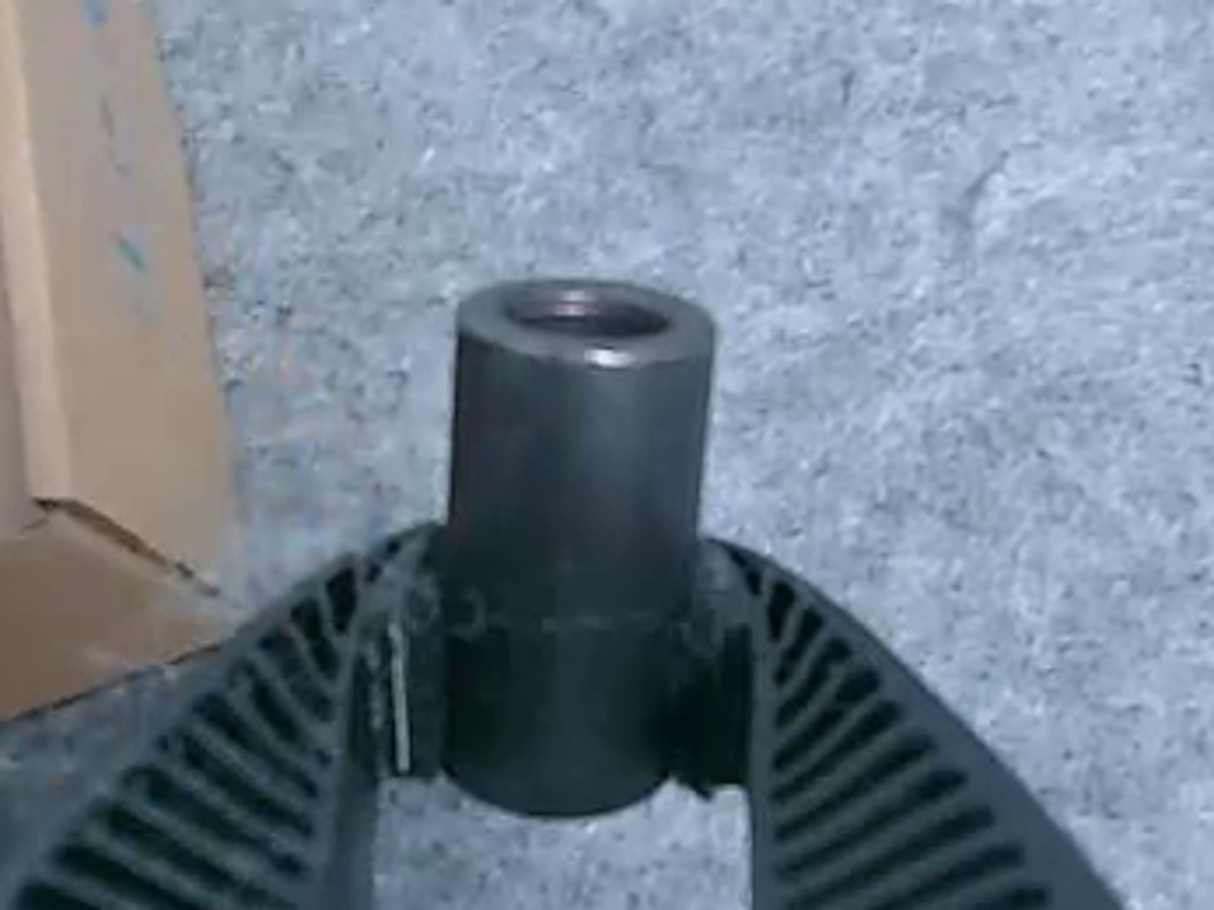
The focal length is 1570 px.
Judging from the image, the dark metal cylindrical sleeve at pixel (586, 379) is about 1.6 inches long.
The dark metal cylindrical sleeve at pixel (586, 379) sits 4.4 inches from the camera.
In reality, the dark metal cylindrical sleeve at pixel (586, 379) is 0.8 inches wide.
